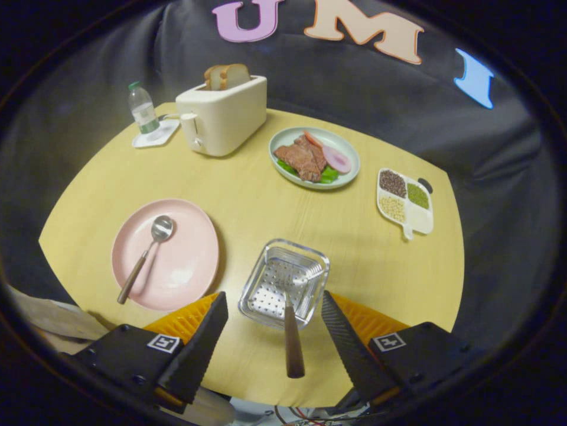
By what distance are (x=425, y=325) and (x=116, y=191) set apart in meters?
0.569

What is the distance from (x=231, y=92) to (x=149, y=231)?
326 mm

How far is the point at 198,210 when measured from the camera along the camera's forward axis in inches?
11.67

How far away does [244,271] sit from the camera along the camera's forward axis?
282 millimetres

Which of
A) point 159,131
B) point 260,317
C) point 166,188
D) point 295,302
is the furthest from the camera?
point 159,131

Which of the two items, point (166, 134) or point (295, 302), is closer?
point (295, 302)

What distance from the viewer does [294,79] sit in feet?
1.582

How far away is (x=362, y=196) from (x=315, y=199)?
10.4 cm

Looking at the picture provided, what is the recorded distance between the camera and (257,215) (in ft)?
1.098

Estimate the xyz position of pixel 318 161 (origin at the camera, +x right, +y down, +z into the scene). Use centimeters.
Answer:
(6.8, -11.6, 36.7)

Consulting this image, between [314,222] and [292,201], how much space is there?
0.061 meters

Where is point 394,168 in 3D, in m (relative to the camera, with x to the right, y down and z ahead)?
(0.289, -0.134, 0.433)

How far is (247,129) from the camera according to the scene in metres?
0.399

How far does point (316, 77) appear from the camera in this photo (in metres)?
0.452

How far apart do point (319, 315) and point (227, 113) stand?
1.385ft

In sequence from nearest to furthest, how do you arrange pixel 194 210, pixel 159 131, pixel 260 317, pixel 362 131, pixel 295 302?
pixel 260 317
pixel 295 302
pixel 194 210
pixel 159 131
pixel 362 131

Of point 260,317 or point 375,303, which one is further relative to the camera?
point 375,303

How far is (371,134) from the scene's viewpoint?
1.806 feet

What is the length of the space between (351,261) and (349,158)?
0.265 m

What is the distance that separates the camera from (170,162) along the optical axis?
38.9cm

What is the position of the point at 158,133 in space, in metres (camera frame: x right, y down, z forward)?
(-0.359, -0.270, 0.430)

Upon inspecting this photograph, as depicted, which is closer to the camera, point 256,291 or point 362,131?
point 256,291

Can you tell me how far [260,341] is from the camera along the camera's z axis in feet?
0.739
